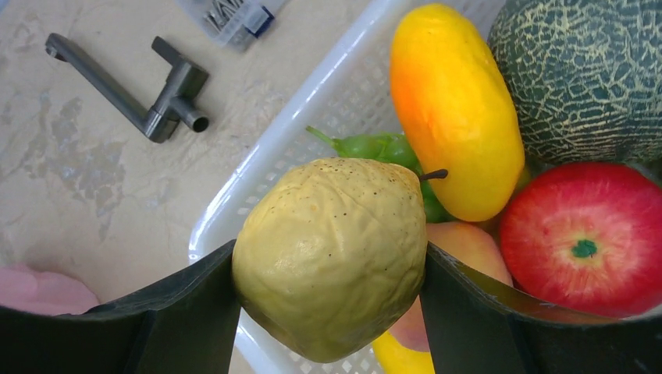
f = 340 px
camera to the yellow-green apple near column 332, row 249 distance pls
0.101 m

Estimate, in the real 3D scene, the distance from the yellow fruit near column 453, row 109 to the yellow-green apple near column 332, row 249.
0.094 m

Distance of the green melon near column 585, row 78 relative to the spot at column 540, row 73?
0.018 m

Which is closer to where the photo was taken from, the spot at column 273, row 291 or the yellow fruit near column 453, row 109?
The spot at column 273, row 291

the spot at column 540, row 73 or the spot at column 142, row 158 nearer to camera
The spot at column 540, row 73

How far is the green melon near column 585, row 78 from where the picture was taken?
0.145 m

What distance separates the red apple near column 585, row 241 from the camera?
0.146 m

